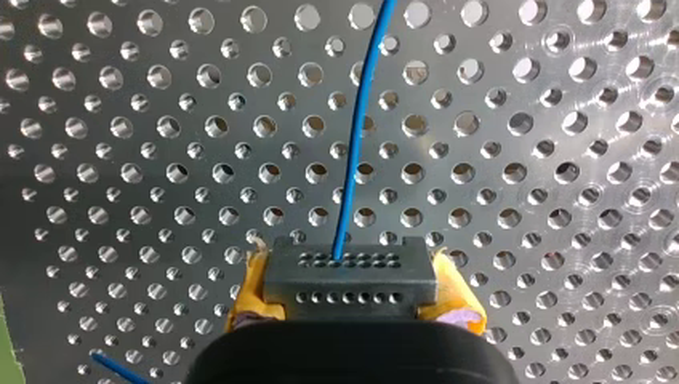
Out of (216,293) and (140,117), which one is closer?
(140,117)

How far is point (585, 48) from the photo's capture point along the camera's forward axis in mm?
175

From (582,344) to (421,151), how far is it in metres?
0.122

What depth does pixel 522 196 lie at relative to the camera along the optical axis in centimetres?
19.8

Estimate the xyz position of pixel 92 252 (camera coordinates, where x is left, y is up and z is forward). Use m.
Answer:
(0.117, -0.022, 0.226)

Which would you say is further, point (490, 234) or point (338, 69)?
point (490, 234)

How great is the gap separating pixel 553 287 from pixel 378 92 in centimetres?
11.6

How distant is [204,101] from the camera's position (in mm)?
193

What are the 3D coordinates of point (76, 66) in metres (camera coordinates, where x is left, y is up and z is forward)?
(0.105, 0.055, 0.192)

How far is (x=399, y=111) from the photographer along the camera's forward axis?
0.619 feet

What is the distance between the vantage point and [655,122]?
0.183m

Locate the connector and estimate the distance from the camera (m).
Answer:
(349, 271), 0.125 m

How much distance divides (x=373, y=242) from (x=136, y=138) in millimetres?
109

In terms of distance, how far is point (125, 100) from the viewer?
0.196 meters

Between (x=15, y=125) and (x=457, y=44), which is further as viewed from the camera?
(x=15, y=125)

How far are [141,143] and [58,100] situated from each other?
37 mm

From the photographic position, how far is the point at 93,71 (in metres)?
0.192

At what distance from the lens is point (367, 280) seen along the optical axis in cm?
12.2
